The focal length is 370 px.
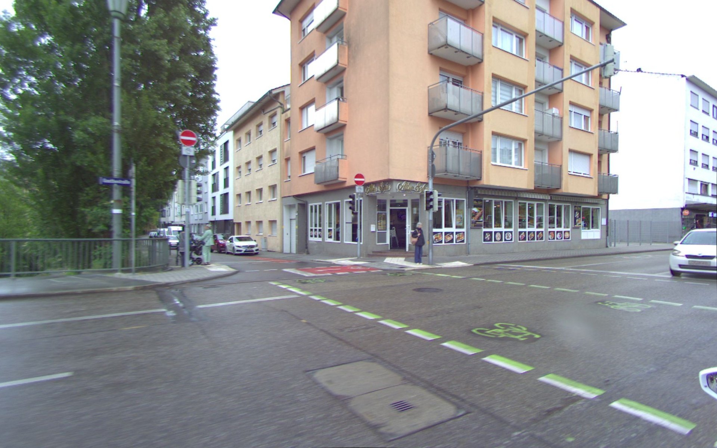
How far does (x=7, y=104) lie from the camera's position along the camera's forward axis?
12.6 meters

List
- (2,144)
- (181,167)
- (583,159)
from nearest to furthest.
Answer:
(2,144) < (181,167) < (583,159)

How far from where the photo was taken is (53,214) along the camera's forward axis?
13.7 meters

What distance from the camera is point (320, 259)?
1776cm

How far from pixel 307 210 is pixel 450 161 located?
1055 cm

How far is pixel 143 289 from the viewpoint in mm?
9040

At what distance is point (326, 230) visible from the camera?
22.3 metres

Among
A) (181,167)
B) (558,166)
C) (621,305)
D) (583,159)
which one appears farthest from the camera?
(583,159)

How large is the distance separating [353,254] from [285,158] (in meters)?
12.2

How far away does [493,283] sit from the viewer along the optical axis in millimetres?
9762

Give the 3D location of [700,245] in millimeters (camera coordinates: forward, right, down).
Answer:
(11674, 10774, 565)

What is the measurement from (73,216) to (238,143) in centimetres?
2560

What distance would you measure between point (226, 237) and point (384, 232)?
51.8 feet

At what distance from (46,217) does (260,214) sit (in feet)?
59.1

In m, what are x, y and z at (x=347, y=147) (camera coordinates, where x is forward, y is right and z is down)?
(19.35, -0.71, -4.02)

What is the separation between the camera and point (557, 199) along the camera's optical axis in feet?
82.3

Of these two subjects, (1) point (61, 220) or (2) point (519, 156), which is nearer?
(1) point (61, 220)

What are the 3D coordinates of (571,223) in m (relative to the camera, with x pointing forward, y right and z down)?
(25.94, 14.87, -0.20)

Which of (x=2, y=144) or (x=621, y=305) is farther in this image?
(x=2, y=144)

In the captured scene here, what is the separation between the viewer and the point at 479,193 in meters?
20.4

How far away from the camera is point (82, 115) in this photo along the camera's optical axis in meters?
13.5

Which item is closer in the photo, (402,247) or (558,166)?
(402,247)

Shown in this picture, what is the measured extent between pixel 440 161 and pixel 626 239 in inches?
934
